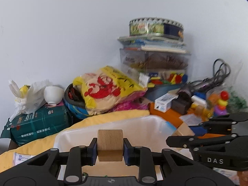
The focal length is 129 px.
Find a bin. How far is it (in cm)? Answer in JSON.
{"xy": [146, 125], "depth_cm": 32.4}
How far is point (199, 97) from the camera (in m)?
0.41
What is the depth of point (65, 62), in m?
0.54
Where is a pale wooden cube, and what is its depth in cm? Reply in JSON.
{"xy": [110, 144], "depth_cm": 12.3}
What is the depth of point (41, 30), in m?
0.43
